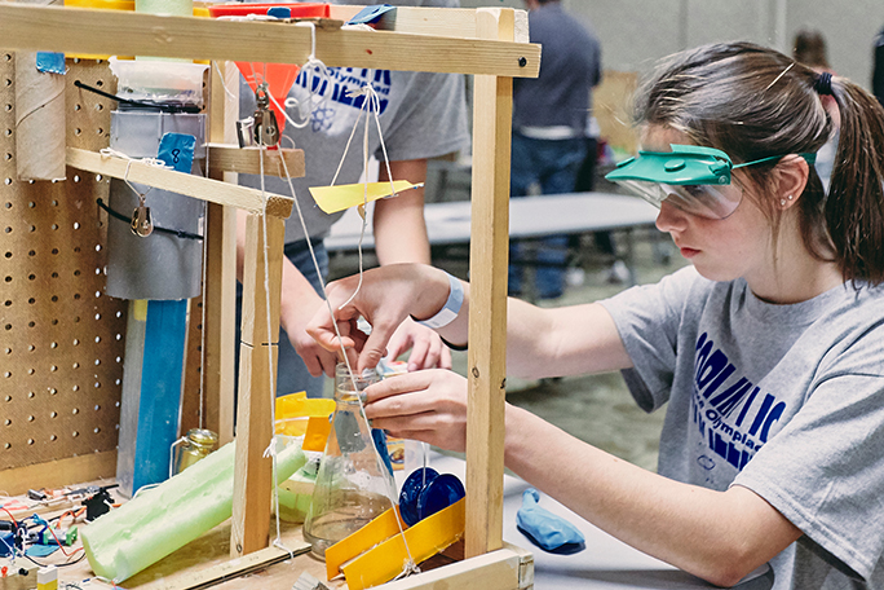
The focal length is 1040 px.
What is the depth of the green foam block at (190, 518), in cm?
106.0
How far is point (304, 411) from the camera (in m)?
1.27
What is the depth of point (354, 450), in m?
1.08
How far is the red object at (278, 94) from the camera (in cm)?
109.4
